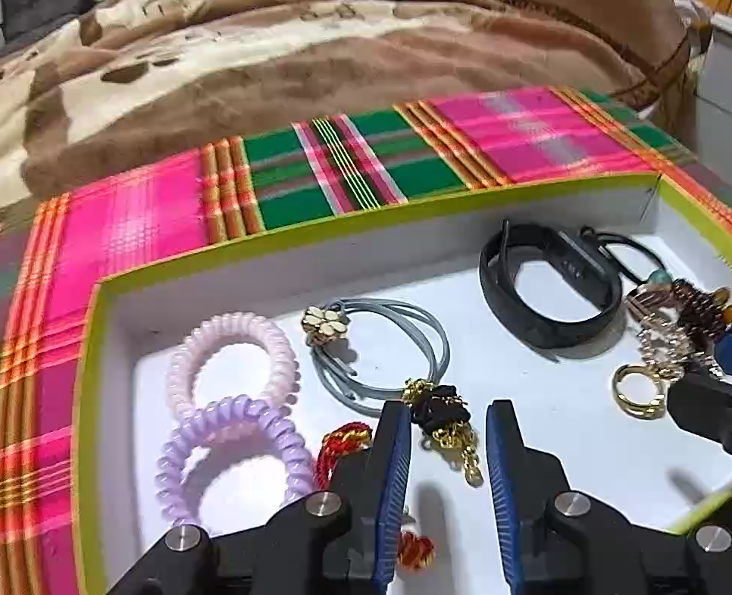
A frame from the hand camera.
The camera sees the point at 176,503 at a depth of 12.9 cm.
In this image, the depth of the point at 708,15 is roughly 67.8 cm.
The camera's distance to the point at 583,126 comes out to 31.1 cm.
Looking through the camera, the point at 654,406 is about 14.9 cm away.
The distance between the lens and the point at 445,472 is 14.3 cm.
